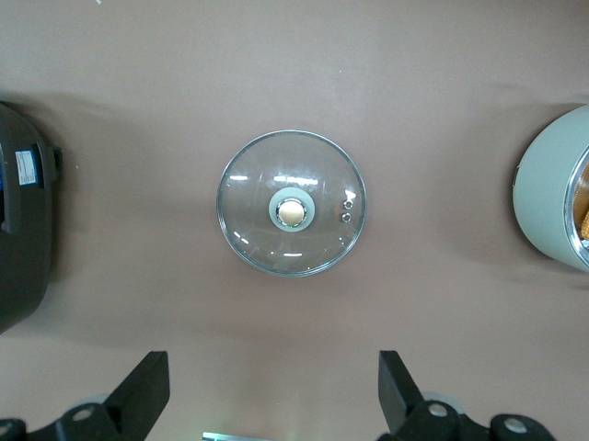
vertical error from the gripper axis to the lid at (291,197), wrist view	Up 7.0 cm.
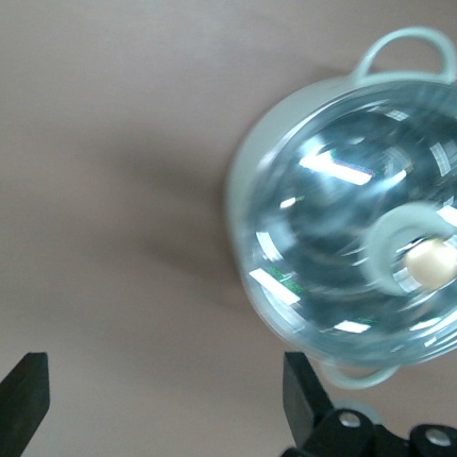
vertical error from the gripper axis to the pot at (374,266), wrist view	Up 0.8 cm.
